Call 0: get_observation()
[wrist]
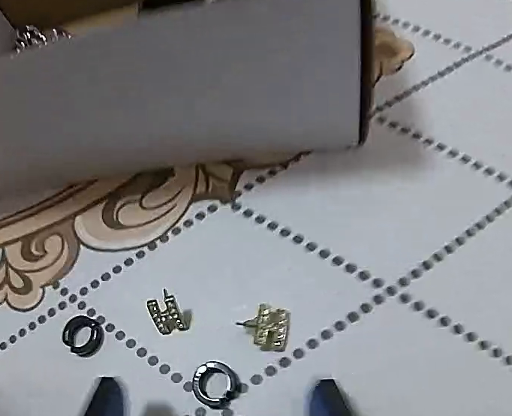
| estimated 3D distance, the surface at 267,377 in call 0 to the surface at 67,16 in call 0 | 8.3 in |
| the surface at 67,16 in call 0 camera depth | 8.8 in |
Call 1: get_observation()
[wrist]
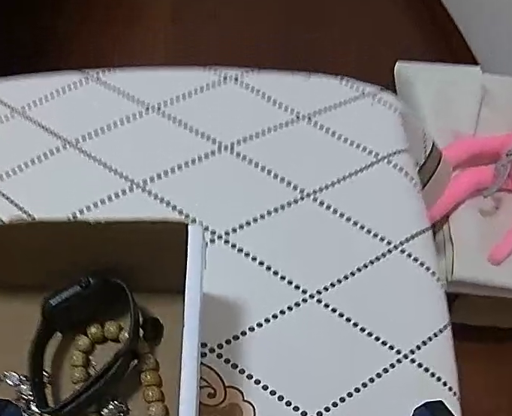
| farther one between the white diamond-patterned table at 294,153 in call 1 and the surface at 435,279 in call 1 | The white diamond-patterned table at 294,153 in call 1 |
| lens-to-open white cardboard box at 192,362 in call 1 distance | 6.2 in |
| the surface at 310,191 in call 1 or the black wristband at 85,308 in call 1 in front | The black wristband at 85,308 in call 1 |
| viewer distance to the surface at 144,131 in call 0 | 5.8 in |
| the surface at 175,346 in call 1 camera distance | 8.9 in |
